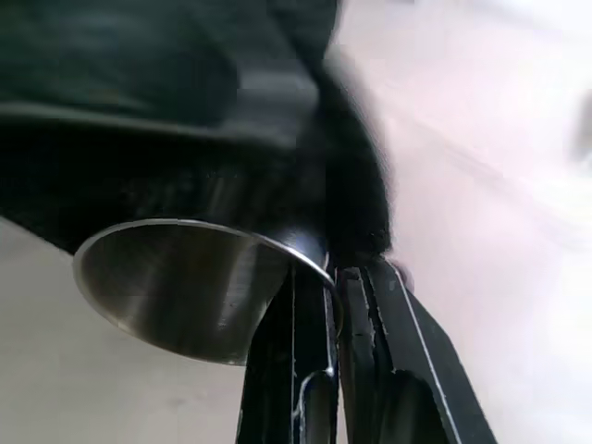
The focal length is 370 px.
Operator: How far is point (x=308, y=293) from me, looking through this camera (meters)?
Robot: Somewhere near 0.071 meters.
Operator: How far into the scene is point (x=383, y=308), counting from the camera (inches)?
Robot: Around 2.6 inches.
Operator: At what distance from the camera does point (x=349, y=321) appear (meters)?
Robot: Depth: 0.068 meters.
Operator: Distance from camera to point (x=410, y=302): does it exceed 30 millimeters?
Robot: yes
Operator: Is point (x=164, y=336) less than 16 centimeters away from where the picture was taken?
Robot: yes
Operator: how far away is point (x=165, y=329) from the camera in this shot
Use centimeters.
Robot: It's 9.9 centimeters away.
